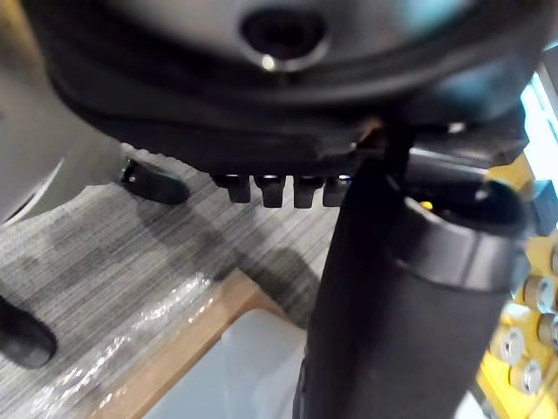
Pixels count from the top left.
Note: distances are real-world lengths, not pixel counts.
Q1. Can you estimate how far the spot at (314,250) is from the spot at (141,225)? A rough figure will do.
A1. I get 41 centimeters.

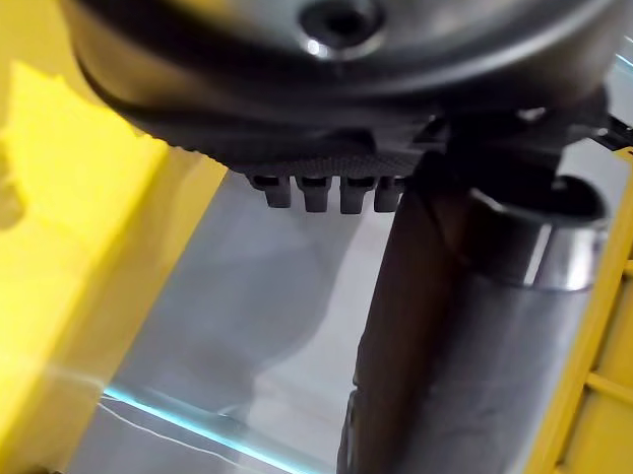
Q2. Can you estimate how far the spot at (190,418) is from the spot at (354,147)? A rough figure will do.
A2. I get 88 centimeters.

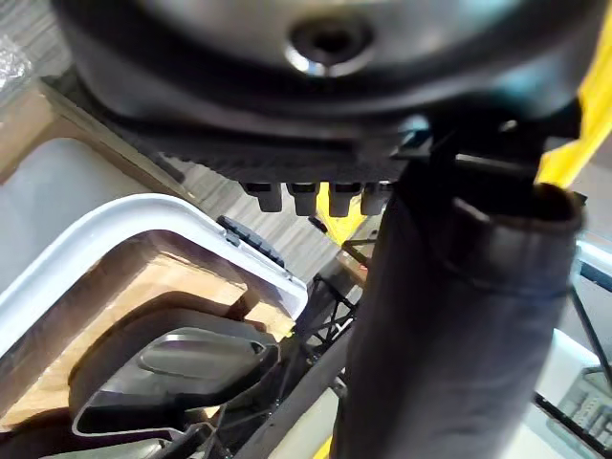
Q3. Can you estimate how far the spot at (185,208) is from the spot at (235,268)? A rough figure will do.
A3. I get 12 centimeters.

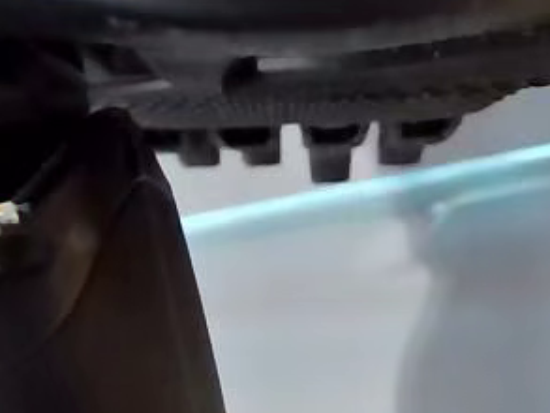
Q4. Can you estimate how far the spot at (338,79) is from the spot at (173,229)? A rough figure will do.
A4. I get 3 centimeters.

